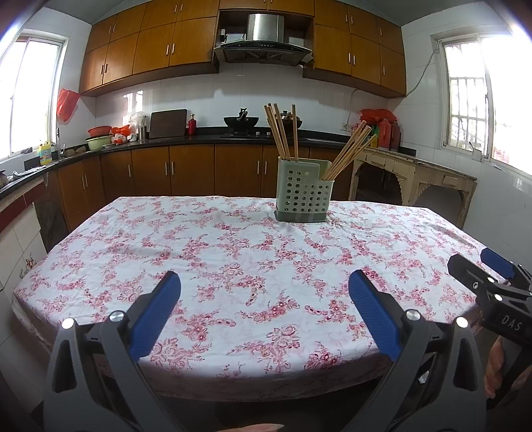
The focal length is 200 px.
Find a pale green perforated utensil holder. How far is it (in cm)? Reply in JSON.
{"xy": [304, 191], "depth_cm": 45.8}
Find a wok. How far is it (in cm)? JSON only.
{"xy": [241, 121], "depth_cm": 158.3}
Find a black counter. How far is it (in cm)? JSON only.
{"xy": [191, 140], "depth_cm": 146.1}
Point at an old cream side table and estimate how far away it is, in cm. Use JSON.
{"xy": [416, 169], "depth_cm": 85.2}
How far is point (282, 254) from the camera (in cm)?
35.9
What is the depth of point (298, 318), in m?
0.229
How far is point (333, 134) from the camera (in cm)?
206.7
